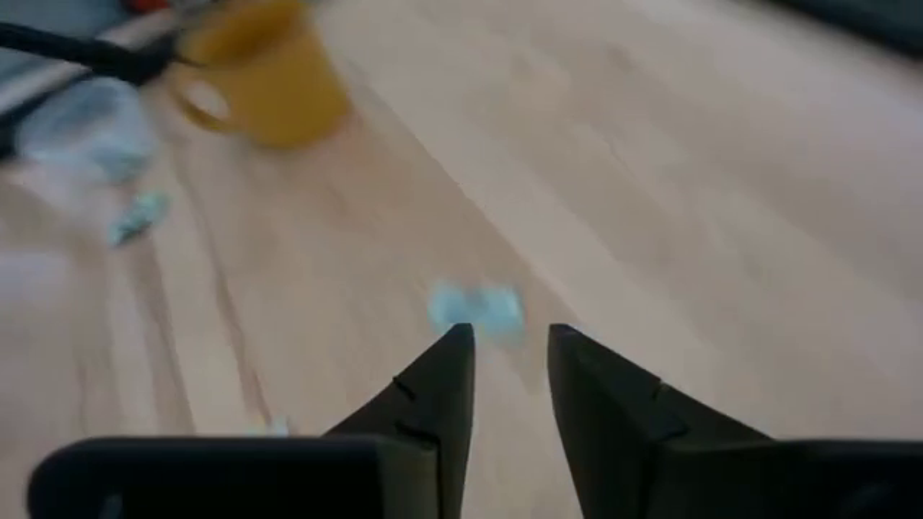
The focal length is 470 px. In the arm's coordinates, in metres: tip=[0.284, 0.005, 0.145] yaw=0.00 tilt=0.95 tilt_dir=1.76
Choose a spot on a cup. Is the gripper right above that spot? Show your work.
Cup: at (274, 116)
Where the gripper would land: (562, 457)
Error right in the picture ≈ -0.202 m
Error up in the picture ≈ 0.267 m
Picture right, in the arm's axes = (cos(yaw), sin(yaw)) = (cos(0.00), sin(0.00)) = (1.000, 0.000)
Picture up, in the arm's axes = (-sin(yaw), cos(yaw)) = (0.000, 1.000)
Move = error right · picture right + error up · picture up = -0.202 · (1.000, 0.000) + 0.267 · (0.000, 1.000) = (-0.202, 0.267) m
Goal = tip + move = (0.284, 0.005) + (-0.202, 0.267) = (0.082, 0.272) m
Distance to move = √((-0.202)² + 0.267²) = 0.335 m
Lined up (within 0.02 m)? 0.335 ≥ 0.02, so no
